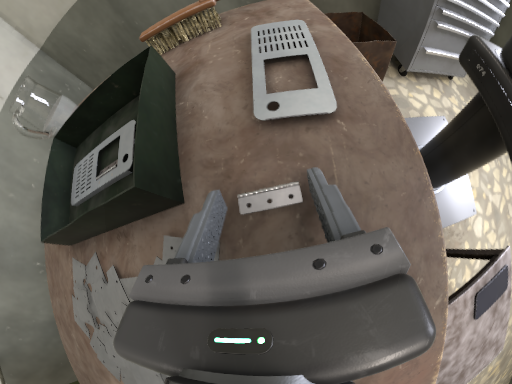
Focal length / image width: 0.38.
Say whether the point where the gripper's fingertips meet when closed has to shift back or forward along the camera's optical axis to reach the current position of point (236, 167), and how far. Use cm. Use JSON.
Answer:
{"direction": "forward", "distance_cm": 3.2}

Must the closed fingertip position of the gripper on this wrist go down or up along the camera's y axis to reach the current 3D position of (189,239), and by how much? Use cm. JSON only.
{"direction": "down", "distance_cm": 3.0}

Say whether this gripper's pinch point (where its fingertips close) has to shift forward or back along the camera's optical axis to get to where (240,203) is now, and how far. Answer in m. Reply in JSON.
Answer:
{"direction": "forward", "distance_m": 0.019}

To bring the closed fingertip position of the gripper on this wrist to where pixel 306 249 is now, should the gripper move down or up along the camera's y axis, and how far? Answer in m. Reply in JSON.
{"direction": "down", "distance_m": 0.022}

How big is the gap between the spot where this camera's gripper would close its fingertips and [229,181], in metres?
0.046

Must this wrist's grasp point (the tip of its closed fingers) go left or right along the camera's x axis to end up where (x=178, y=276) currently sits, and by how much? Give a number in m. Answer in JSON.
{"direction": "left", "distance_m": 0.038}

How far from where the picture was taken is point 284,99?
18.1cm

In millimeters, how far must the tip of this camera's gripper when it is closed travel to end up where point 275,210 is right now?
25

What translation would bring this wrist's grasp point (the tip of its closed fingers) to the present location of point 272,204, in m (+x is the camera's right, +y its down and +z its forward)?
(0.007, 0.013, 0.012)

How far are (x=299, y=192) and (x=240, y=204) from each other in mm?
53

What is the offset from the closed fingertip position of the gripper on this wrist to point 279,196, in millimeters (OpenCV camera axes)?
(13, 6, 12)

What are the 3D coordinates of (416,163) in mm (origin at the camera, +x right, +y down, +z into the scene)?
(159, -28, 144)

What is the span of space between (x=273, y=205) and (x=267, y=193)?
12 mm

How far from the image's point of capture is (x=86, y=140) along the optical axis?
0.288 meters

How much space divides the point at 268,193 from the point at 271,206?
0.039 feet

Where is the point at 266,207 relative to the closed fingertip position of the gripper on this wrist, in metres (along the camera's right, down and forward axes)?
(0.002, 0.015, 0.013)

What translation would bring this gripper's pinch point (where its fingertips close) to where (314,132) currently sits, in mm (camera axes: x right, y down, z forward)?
(50, -56, 22)

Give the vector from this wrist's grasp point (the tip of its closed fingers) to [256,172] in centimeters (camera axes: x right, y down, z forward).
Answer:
(-0.6, -1.6, 2.6)

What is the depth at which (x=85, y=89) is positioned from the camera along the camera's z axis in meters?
0.988

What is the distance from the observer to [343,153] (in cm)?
16.5
